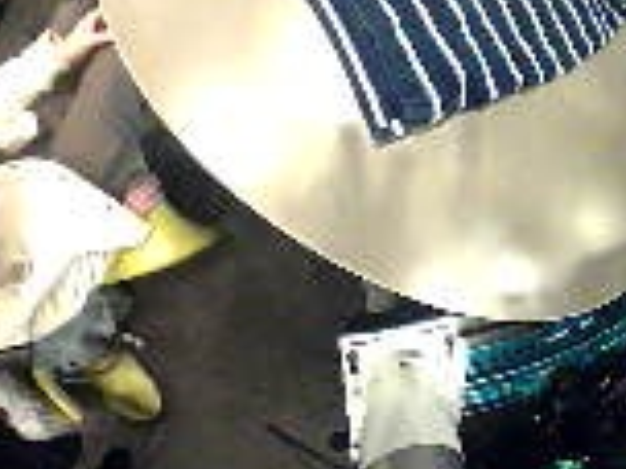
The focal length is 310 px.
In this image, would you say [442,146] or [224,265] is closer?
[442,146]

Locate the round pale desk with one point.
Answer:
[467,174]

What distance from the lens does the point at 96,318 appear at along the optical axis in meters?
0.923

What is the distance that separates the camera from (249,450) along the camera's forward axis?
1317 mm

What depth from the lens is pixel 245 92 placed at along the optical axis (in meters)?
0.244

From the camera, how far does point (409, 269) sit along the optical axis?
0.268 m

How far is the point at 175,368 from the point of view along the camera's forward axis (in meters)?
1.243

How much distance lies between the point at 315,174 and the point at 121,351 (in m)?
1.391

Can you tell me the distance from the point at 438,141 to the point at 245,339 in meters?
1.109

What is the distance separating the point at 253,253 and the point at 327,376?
0.563 m

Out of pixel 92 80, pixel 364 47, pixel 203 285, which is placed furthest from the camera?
pixel 203 285

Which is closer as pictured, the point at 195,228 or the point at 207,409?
the point at 195,228

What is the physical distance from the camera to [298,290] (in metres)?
1.124

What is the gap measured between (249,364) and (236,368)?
60 millimetres

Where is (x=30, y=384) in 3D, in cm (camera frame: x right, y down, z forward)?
(-99.6, 63.8, 78.1)

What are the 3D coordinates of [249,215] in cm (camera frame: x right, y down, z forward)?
(-21.8, -6.4, 107.8)

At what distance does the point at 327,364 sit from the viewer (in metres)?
1.183

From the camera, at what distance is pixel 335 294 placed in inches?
44.22
